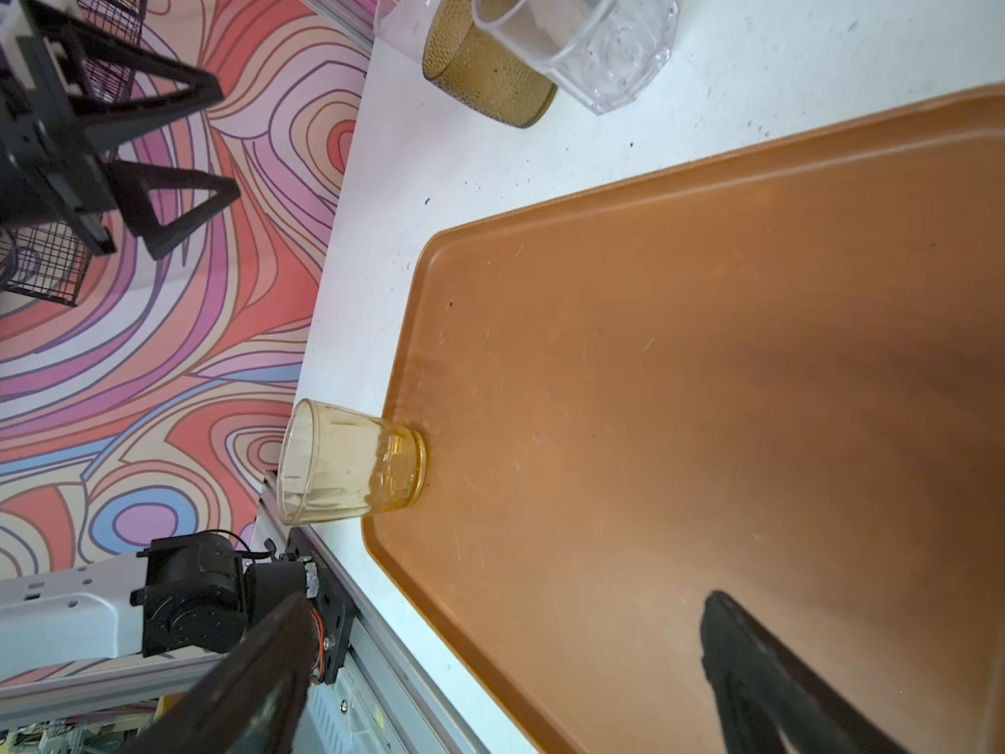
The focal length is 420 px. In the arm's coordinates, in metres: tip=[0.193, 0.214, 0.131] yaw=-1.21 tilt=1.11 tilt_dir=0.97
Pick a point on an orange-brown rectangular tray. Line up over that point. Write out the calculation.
Orange-brown rectangular tray: pixel (752, 372)
Going straight down, the gripper lands at: (714, 584)
Offset right in the image: about 0.029 m
Offset up in the image: about 0.074 m
Image right, in the arm's axes = (cos(yaw), sin(yaw)) = (cos(-1.21), sin(-1.21)) = (0.353, -0.936)
Image up, in the arm's axes = (-sin(yaw), cos(yaw)) = (0.936, 0.353)
Move = offset right * image right + offset up * image up = 0.029 * (0.353, -0.936) + 0.074 * (0.936, 0.353) = (0.080, -0.001) m
Goal = tip + move = (0.193, 0.214) + (0.080, -0.001) = (0.273, 0.213) m
Distance to move = sqrt(0.080^2 + (-0.001)^2) = 0.080 m
Lined up to begin with (within 0.02 m)? 0.080 >= 0.02, so no
